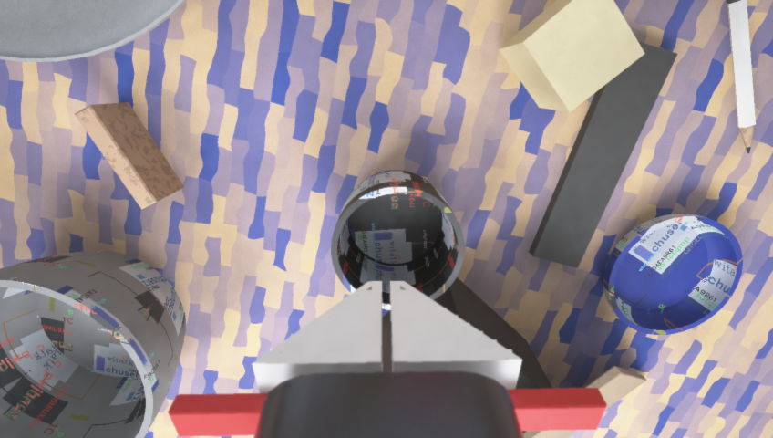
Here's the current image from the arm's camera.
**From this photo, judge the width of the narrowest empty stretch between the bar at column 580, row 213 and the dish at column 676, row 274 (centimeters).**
1.4

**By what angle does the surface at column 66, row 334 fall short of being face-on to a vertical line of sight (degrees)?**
0

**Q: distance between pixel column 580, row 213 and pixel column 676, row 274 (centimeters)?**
8.1

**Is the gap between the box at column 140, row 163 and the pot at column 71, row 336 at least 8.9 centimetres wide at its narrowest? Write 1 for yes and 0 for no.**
0

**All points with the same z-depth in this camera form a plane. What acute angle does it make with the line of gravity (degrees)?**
71

